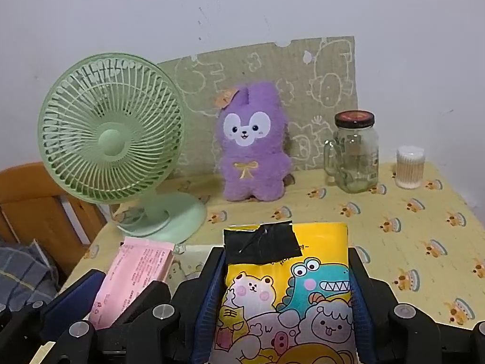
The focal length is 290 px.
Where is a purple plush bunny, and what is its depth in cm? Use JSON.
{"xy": [253, 146], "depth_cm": 51.5}
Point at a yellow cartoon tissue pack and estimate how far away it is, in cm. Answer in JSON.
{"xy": [286, 331], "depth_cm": 8.6}
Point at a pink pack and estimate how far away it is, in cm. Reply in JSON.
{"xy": [135, 274], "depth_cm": 13.9}
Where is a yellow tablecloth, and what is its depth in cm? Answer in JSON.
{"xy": [428, 227], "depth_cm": 41.7}
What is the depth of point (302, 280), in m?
0.098
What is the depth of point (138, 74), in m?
0.321
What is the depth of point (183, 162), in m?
0.644
